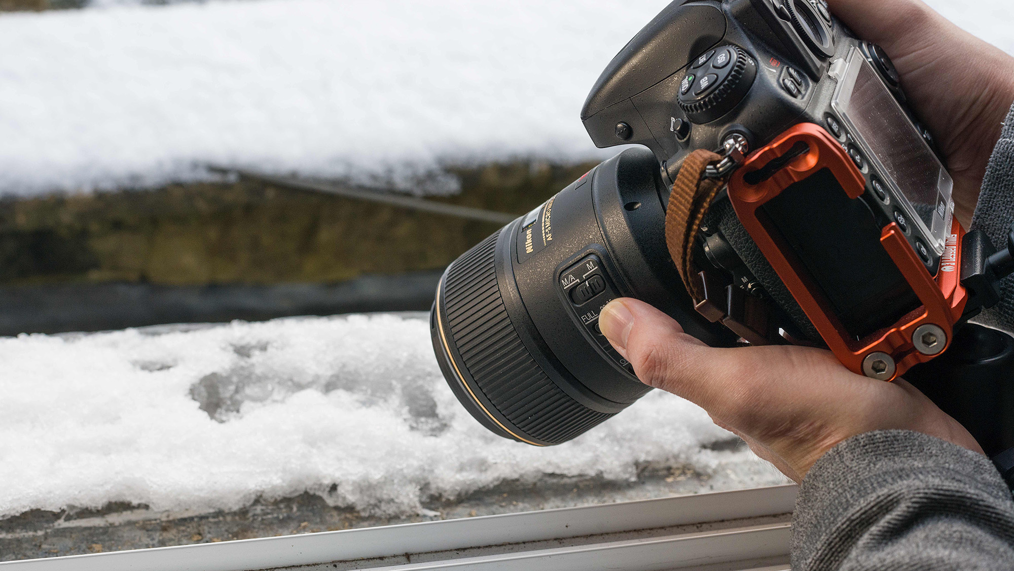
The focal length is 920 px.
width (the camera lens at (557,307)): 8.7 centimeters
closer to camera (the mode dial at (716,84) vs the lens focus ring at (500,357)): the mode dial
